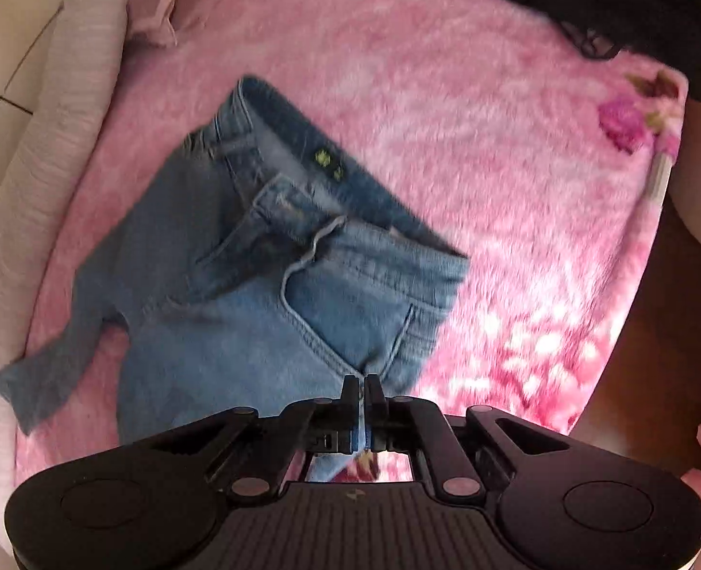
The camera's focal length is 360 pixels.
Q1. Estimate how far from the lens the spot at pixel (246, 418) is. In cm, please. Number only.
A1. 8.6

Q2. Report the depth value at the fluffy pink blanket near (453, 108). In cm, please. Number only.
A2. 26.0

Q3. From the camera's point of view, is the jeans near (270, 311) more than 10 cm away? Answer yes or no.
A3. Yes.

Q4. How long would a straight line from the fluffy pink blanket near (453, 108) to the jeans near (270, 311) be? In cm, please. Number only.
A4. 22.2

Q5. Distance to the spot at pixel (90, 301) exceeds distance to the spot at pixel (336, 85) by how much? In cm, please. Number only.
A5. 7.5

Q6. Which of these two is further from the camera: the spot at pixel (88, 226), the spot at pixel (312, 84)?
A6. spot at pixel (88, 226)

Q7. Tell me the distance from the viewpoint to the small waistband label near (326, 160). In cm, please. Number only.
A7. 29.9

